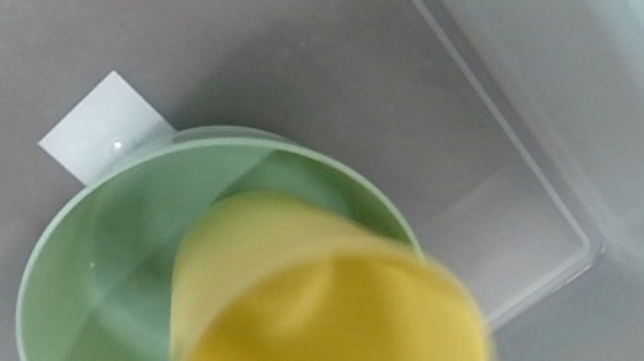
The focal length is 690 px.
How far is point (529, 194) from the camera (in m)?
0.245
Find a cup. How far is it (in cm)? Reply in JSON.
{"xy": [335, 358], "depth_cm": 20.4}
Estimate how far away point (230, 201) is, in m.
0.221
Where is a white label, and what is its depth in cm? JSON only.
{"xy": [105, 130], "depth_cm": 22.3}
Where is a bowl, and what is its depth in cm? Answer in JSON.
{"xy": [98, 283], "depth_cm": 24.3}
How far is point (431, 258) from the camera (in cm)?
25.3
